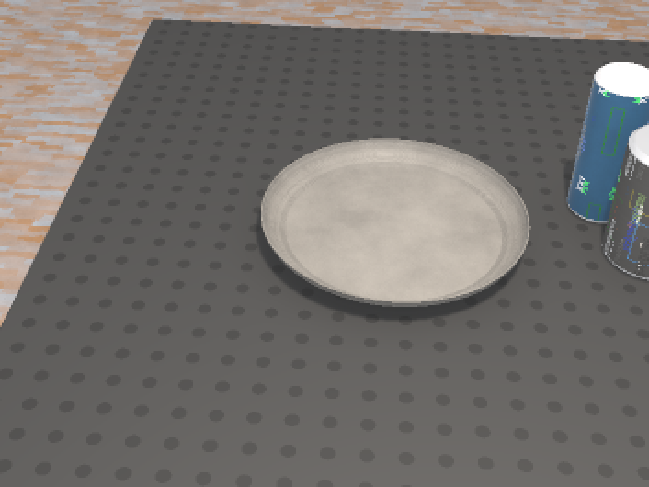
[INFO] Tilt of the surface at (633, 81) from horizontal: 2 deg
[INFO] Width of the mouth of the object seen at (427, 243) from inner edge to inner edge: 22.3 centimeters
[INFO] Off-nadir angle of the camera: 51 deg
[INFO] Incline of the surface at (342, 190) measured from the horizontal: 0 deg
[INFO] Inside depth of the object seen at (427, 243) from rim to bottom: 1.8 centimeters
